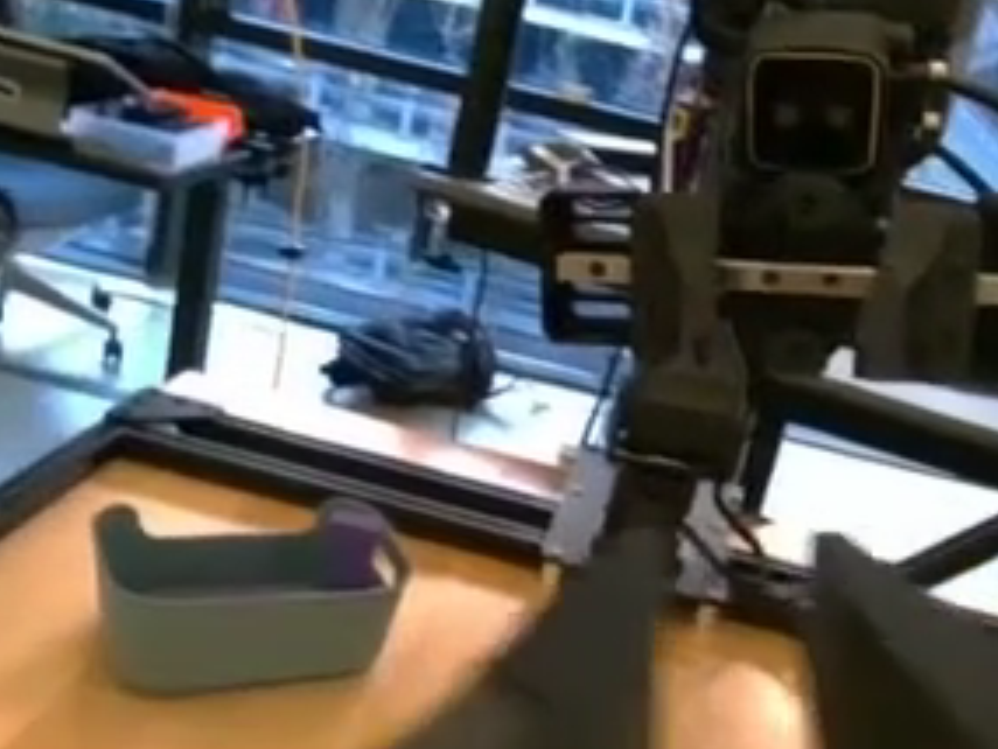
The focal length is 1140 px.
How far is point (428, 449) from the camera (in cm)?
87.4
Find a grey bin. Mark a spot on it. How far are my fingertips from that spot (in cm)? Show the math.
Where the fingertips would meet: at (736, 583), depth ≈ 11.0 cm
Grey bin: at (236, 614), depth ≈ 55.3 cm
Forward = object depth − fingertip depth = 55.3 − 11.0 = 44.3 cm
Right of the fingertips ≈ -20.3 cm
Down from the fingertips ≈ 9.3 cm
Straight-line distance = √(forward² + right² + down²) = √(44.3² + (-20.3)² + 9.3²) = 49.6 cm
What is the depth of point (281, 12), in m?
3.40
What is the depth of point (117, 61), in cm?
211.0
